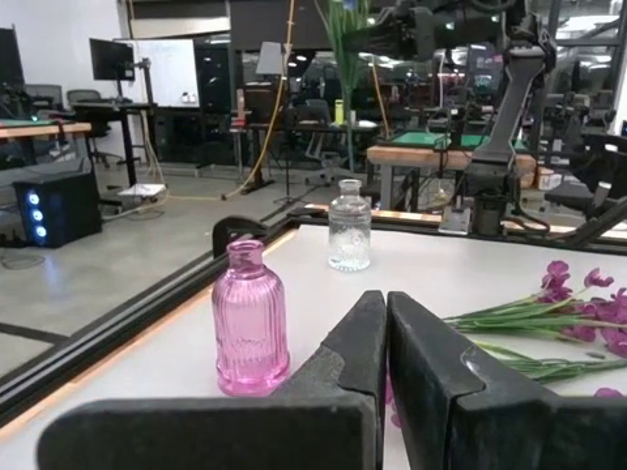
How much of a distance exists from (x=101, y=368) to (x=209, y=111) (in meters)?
5.284

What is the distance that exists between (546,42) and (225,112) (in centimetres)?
494.5

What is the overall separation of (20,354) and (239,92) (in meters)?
3.510

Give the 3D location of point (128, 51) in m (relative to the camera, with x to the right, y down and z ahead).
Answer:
(-1.594, -1.592, 3.789)

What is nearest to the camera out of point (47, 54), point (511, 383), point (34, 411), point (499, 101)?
point (511, 383)

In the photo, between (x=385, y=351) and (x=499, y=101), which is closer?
(x=385, y=351)

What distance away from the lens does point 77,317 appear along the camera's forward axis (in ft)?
7.519

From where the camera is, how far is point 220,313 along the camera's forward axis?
351mm

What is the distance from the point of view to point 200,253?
10.419 feet

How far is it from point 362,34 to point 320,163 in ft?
15.080

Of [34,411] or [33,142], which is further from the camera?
[33,142]

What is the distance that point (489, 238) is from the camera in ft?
2.338

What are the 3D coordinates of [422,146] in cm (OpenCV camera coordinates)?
(54.8, -44.0, 208.4)

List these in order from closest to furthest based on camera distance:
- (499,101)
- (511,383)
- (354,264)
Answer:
(511,383)
(354,264)
(499,101)

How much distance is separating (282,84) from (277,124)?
0.430 metres

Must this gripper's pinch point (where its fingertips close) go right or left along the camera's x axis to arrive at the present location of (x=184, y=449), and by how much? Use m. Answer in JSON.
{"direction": "left", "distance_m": 0.030}

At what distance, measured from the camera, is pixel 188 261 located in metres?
3.039

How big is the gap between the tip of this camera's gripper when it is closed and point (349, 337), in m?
0.032

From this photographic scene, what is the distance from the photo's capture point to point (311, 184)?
5078 millimetres

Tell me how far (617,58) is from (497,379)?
514.0cm

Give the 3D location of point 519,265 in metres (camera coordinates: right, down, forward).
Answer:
(0.310, 0.046, 0.613)

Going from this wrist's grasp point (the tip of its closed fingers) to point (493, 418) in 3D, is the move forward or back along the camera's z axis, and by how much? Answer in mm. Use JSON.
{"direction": "back", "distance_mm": 63}

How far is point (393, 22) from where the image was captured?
20.04 inches

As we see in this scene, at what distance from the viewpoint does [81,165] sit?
3556 millimetres

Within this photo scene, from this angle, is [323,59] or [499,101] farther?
[323,59]

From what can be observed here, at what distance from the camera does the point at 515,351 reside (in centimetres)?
41.2

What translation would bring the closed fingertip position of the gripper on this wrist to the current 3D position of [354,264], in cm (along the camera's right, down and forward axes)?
(4.3, 2.3, 51.4)
